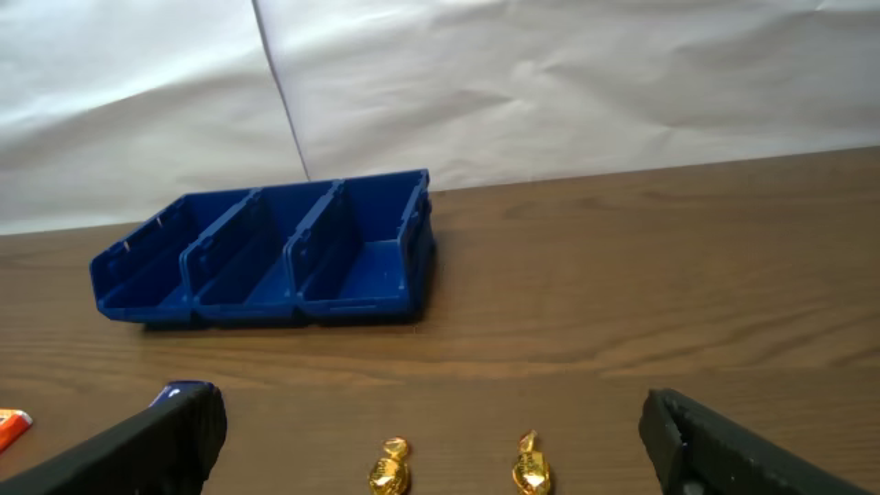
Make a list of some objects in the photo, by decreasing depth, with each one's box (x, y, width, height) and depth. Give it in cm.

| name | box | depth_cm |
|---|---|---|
| blue plastic bin | [290, 172, 143, 147] | 49.7 |
| dark blue packaged item | [91, 170, 343, 153] | 48.9 |
| blue plastic bin | [184, 182, 149, 138] | 44.7 |
| blue plastic bin | [91, 190, 158, 133] | 44.3 |

